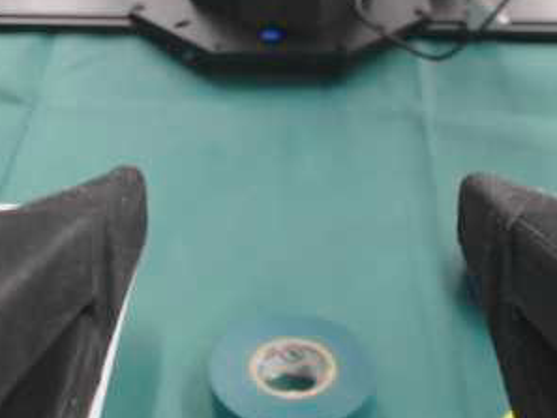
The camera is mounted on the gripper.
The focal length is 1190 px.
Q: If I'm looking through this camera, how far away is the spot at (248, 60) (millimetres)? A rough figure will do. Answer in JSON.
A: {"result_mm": 772}
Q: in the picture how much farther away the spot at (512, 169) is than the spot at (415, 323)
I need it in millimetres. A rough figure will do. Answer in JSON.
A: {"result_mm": 114}
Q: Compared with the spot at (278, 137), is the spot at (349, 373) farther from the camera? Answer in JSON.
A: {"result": false}
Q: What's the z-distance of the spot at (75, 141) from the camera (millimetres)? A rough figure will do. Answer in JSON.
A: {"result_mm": 707}
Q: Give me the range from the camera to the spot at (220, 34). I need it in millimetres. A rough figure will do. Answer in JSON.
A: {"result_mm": 786}
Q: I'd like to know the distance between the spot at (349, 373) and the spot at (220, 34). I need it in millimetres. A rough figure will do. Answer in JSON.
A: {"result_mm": 333}
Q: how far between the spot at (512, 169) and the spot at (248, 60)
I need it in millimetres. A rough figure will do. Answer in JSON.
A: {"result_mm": 190}
